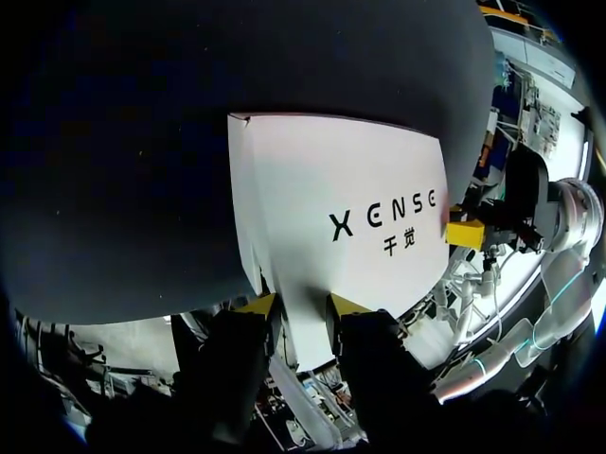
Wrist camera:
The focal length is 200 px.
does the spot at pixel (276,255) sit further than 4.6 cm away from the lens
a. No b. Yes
b

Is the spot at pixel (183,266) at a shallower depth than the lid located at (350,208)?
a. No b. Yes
a

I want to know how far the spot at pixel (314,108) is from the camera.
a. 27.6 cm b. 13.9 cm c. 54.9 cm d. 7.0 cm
b

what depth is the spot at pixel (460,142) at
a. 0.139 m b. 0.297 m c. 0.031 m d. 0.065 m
b

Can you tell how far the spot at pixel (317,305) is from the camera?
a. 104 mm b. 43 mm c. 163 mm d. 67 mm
a

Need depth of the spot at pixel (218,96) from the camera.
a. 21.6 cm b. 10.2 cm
b

